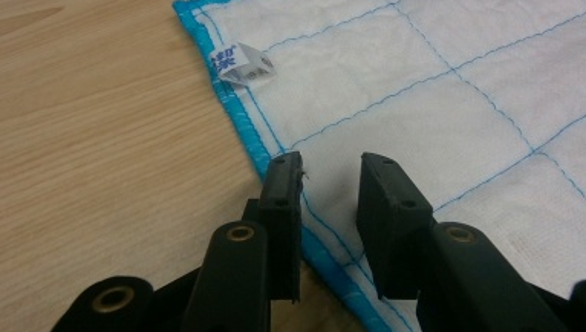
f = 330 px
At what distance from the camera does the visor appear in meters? not found
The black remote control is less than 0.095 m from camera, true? black remote control not visible
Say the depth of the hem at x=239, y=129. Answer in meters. approx. 0.127 m
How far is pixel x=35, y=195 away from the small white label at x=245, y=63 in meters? approx. 0.089 m
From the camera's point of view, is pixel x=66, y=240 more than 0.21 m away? no
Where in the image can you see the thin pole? no thin pole in view
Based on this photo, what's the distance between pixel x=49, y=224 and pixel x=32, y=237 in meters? approx. 0.006 m
